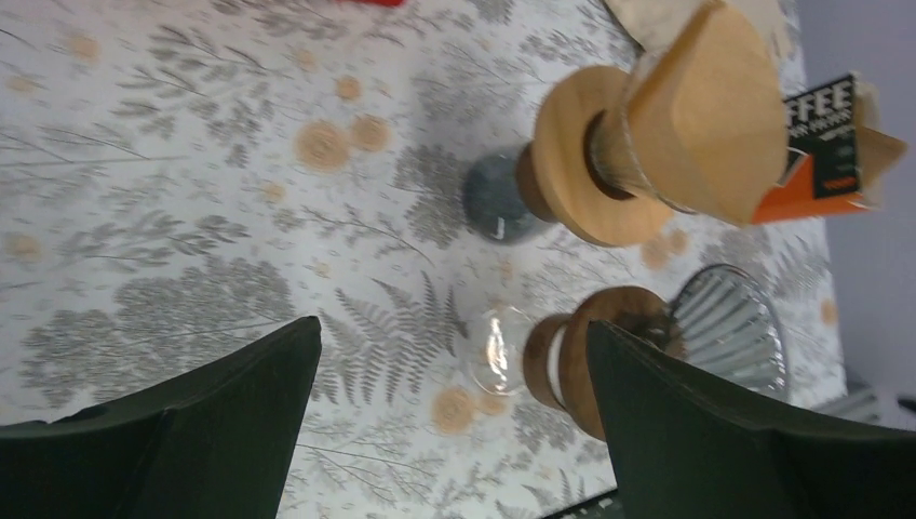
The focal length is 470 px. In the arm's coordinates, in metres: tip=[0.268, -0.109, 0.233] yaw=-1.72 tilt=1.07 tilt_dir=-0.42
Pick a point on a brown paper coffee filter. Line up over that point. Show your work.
Brown paper coffee filter: at (713, 108)
Going straight down, the gripper lands at: (323, 324)
Gap right in the picture ≈ 0.136 m
Gap up in the picture ≈ 0.103 m
Picture right, in the arm's axes = (cos(yaw), sin(yaw)) = (cos(-1.72), sin(-1.72)) = (-0.149, -0.989)
Picture up, in the arm's axes = (-sin(yaw), cos(yaw)) = (0.989, -0.149)
Move = gap right × picture right + gap up × picture up = 0.136 × (-0.149, -0.989) + 0.103 × (0.989, -0.149) = (0.082, -0.150) m
Target = tip + move = (0.268, -0.109) + (0.082, -0.150) = (0.350, -0.259) m
Length of the move = √(0.082² + (-0.150)²) = 0.171 m
Lined up to begin with (within 0.02 m)? 0.171 ≥ 0.02, so no
